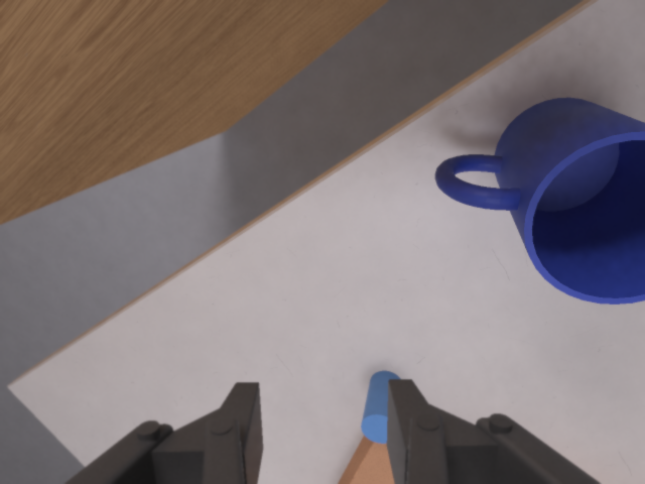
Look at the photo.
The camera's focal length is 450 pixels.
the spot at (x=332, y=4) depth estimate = 0.686 meters
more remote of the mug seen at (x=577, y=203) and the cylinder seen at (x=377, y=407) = the cylinder
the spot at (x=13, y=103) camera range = 0.321 meters
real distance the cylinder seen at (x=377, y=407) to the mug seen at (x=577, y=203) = 0.197 meters
